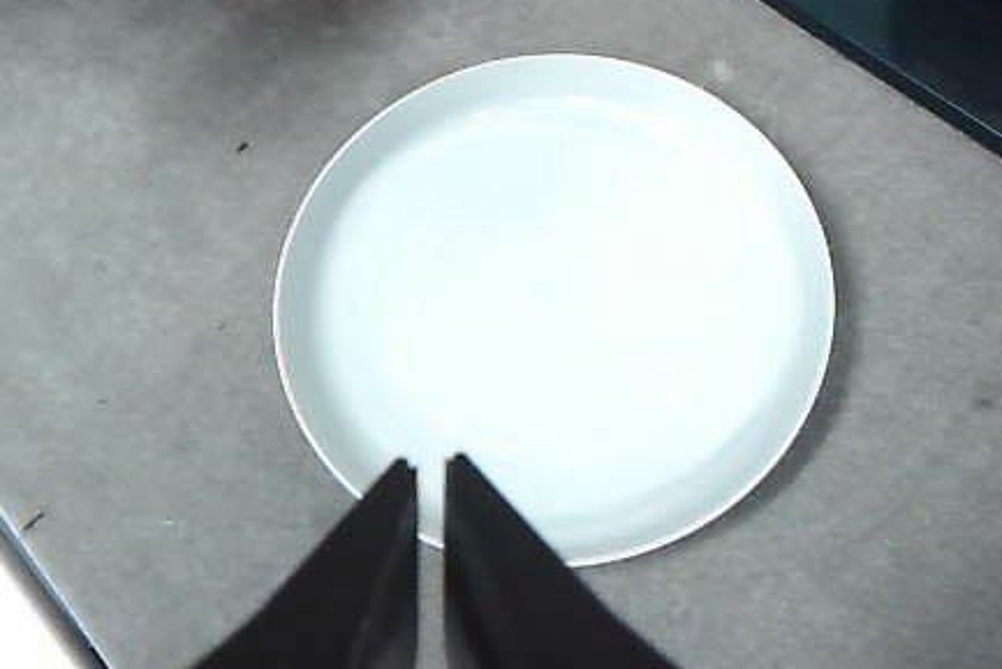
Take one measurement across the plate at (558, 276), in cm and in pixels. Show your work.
True size ~ 18.6 cm
Opposite edges: (281, 265), (830, 346)
Apparent size = sqrt((830 - 281)**2 + (346 - 265)**2) = 555 px
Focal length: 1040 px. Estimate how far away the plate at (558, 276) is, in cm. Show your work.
Depth = focal length * true size / apparent size = 1040 * 18.6 / 555 = 34.9 cm
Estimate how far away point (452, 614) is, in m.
0.11
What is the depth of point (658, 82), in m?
0.38
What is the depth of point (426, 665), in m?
0.32
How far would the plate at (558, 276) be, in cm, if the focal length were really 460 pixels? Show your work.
Depth = focal length * true size / apparent size = 460 * 18.6 / 555 = 15.4 cm
